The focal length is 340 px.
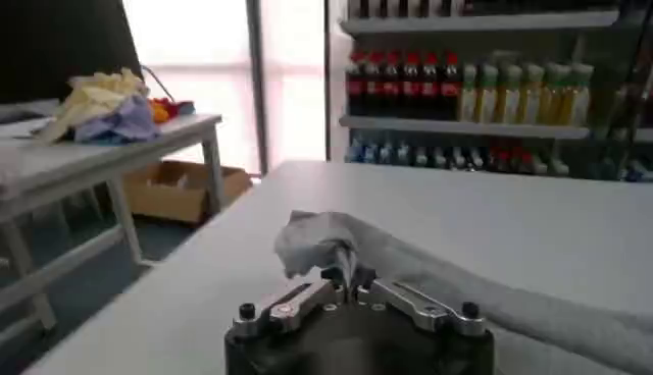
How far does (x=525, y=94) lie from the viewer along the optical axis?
1176mm

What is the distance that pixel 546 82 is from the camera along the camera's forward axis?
3.826 feet

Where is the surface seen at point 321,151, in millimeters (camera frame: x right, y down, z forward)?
(-35, -254, 2110)

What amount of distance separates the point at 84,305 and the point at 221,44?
1.60 meters

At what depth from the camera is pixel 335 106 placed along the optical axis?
4.587 ft

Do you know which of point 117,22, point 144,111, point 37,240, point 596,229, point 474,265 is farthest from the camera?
point 37,240

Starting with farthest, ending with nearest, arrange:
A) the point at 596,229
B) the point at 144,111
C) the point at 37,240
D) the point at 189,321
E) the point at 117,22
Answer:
the point at 37,240 → the point at 117,22 → the point at 144,111 → the point at 596,229 → the point at 189,321

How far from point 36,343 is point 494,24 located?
6.488 feet

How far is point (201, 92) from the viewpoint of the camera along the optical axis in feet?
7.38

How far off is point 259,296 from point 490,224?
0.939ft

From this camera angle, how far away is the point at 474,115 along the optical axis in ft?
4.11

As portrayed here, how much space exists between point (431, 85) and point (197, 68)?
5.279ft

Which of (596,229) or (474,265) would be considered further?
(596,229)

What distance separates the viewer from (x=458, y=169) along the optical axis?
4.302ft

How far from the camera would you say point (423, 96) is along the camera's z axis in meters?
1.28

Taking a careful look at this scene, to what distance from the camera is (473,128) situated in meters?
1.24

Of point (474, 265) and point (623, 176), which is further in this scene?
point (623, 176)

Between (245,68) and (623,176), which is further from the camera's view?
(245,68)

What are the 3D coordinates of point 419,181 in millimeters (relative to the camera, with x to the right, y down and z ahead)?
(149, -16, 542)

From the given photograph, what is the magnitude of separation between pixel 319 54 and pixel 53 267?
1.57 m

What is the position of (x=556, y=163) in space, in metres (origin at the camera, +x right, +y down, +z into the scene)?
(0.867, -0.108, 1.264)

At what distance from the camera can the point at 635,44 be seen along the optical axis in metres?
0.97

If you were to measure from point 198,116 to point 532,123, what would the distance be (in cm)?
116.6
